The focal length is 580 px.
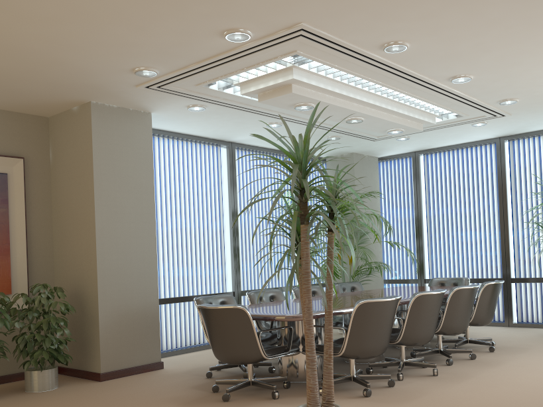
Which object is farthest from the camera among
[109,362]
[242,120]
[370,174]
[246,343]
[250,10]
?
[370,174]

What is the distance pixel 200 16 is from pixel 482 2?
6.77 ft

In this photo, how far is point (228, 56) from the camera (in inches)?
208

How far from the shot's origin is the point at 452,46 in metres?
5.21

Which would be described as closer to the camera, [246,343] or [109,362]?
[246,343]

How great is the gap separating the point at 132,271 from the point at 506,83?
465cm

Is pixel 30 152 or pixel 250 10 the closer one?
pixel 250 10

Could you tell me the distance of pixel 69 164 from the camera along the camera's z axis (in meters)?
6.82

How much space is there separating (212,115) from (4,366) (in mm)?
3747

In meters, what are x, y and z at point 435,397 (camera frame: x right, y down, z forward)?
(1.39, 1.65, 4.82)

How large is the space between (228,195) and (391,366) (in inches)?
156

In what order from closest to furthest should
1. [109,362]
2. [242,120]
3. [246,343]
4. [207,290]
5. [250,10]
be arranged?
[250,10], [246,343], [109,362], [242,120], [207,290]

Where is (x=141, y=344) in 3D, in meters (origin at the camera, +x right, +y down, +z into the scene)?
(-1.49, 1.62, 6.67)

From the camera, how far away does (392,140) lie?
933 cm

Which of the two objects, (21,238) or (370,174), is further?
(370,174)

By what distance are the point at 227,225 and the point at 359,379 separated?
13.9 ft

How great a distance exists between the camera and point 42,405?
5268 millimetres

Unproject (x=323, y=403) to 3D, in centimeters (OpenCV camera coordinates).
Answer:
(29, 110, 313)

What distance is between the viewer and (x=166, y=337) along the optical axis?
791cm

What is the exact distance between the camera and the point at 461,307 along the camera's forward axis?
6231 mm

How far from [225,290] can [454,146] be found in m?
4.55

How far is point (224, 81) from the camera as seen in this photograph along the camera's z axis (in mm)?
6035

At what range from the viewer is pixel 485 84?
640 centimetres
